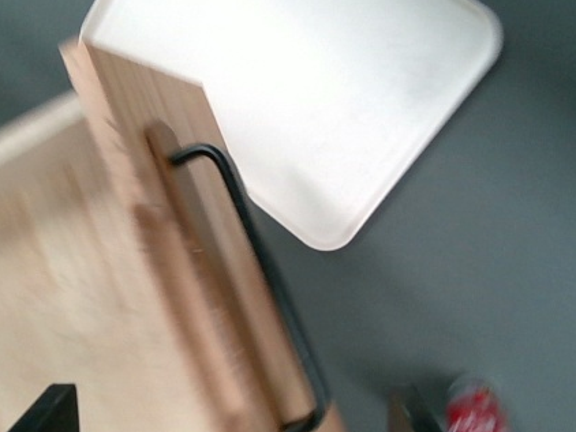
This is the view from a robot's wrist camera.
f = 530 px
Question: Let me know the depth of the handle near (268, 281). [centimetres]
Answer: 28.1cm, roughly.

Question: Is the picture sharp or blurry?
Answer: Somewhat blurry

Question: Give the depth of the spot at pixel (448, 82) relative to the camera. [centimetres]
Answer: Estimated at 49.6cm.

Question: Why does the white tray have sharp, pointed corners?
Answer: The white tray's corners are actually rounded, not sharp and pointed.

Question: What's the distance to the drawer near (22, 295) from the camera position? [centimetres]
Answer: The camera is 35.6cm from the drawer near (22, 295).

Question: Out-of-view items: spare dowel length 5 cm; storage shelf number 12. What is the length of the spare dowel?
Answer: 5 cm

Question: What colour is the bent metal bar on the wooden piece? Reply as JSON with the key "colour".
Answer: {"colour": "black"}

